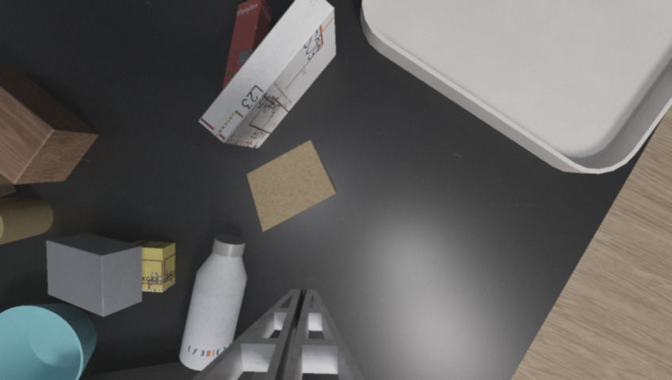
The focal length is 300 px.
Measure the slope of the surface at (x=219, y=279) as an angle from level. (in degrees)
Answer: Roughly 27°.
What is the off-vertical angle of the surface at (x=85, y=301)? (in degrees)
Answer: Roughly 67°.
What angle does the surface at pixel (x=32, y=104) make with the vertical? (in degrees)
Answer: Roughly 0°.
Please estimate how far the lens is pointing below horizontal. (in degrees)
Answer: Roughly 85°.
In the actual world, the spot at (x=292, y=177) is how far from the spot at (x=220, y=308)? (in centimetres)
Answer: Roughly 14.3 centimetres.
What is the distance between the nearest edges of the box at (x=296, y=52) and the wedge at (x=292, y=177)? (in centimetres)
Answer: Roughly 1.8 centimetres.
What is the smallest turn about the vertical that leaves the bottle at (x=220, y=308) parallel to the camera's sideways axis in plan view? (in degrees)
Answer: Roughly 76°.
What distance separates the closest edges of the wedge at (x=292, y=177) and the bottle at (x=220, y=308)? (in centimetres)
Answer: Roughly 2.9 centimetres.
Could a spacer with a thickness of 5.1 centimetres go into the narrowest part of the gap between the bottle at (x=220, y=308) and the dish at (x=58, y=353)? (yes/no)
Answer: Yes.
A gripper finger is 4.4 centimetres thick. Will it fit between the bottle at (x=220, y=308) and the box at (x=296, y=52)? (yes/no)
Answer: Yes.
